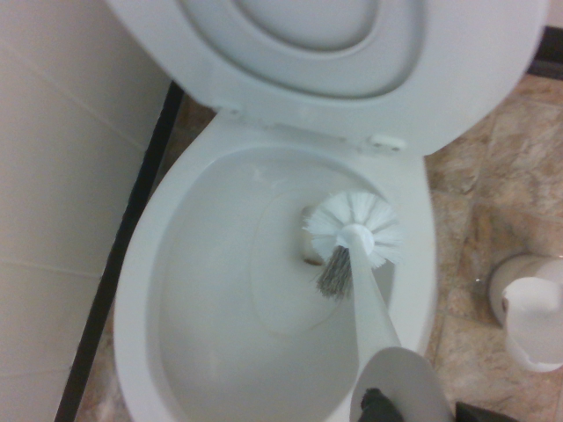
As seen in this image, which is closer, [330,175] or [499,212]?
[330,175]

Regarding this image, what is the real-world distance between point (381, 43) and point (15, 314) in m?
0.663

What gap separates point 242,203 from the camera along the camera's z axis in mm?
765

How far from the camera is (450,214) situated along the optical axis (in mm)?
914

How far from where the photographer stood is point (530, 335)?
2.464 ft

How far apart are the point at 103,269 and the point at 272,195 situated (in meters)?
0.416

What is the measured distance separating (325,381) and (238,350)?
143mm

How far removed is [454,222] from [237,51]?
55.3 cm

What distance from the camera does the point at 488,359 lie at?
85.5 centimetres

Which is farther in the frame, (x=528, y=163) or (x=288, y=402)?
(x=528, y=163)

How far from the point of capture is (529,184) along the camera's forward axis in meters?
0.897

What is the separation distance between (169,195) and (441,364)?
51.9 centimetres

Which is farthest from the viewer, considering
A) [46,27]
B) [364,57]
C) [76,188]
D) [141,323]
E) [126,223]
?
[126,223]

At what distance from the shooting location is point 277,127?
650mm

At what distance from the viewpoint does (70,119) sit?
0.817 metres

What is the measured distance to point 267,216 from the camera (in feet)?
2.657

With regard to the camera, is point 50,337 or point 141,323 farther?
point 50,337

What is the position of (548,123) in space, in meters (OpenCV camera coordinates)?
(0.447, -0.137, 0.907)

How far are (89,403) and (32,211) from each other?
16.51 inches

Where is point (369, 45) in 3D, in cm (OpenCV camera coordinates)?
(6.8, -12.7, 42.6)

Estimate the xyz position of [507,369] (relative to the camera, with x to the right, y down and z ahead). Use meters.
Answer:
(0.352, 0.259, 0.846)

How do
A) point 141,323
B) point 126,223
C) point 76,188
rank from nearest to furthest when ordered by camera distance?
point 141,323, point 76,188, point 126,223

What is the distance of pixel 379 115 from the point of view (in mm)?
505
